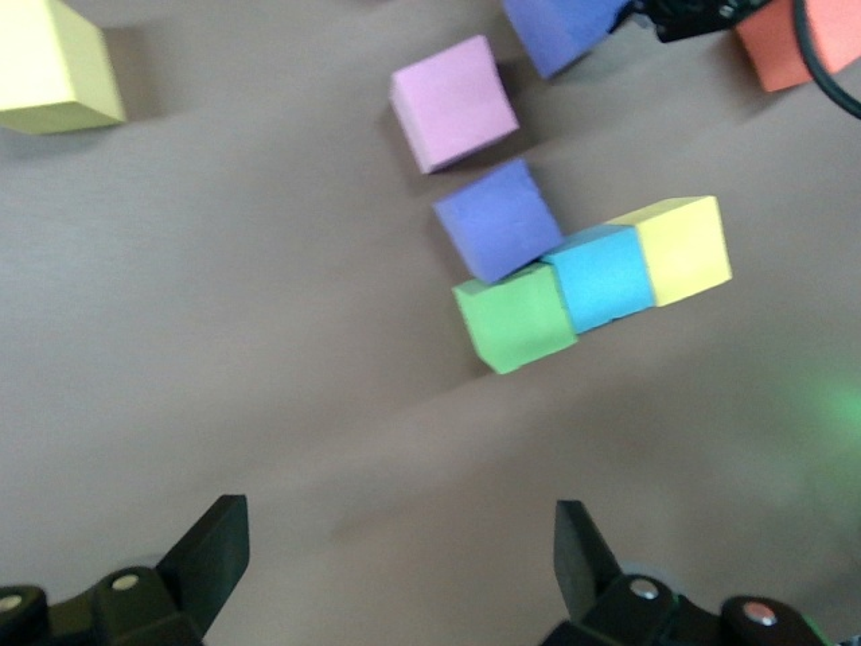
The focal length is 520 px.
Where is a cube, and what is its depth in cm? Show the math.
Position in the image: (452, 108)
Endpoints: (432, 57), (474, 151)
Size in the image = √((474 - 432)² + (151 - 57)²) = 103 px
True size ≈ 6.2 cm
Distance = focal length · true size / size in the image = 520 · 6.2 / 103 = 31.3 cm
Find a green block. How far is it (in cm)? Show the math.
Position in the image: (518, 323)
Endpoints: (503, 280), (531, 361)
Size in the image = √((531 - 503)² + (361 - 280)²) = 86 px
True size ≈ 6.0 cm
Distance = focal length · true size / size in the image = 520 · 6.0 / 86 = 36.3 cm
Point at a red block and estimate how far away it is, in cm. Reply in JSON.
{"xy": [767, 32], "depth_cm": 37.3}
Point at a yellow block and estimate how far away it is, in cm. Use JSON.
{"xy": [58, 86], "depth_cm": 29.4}
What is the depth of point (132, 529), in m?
0.42
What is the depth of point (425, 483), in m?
0.44
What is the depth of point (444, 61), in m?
0.32
